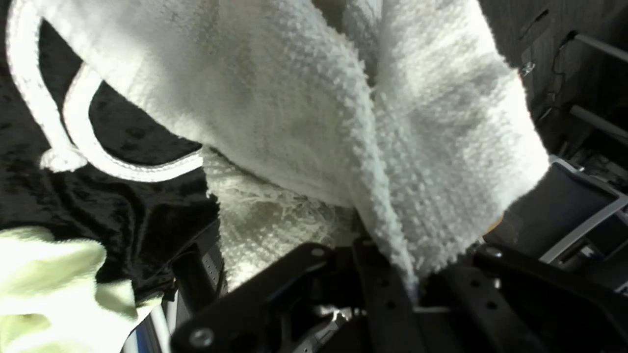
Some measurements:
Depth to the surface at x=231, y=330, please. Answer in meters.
0.086 m
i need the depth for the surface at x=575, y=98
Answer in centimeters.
333.1 cm
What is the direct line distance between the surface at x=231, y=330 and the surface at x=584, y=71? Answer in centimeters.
385.2 cm
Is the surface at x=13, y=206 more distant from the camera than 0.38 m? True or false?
false
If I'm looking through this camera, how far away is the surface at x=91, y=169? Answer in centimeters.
26.7 cm
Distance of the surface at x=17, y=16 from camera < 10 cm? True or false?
false
